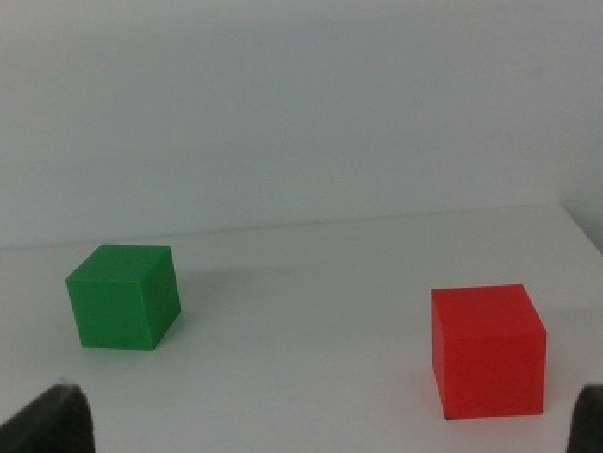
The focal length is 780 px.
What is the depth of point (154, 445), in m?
0.407
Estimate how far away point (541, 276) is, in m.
0.530
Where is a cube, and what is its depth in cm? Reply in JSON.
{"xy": [488, 329], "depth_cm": 38.1}
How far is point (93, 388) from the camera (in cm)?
46.0
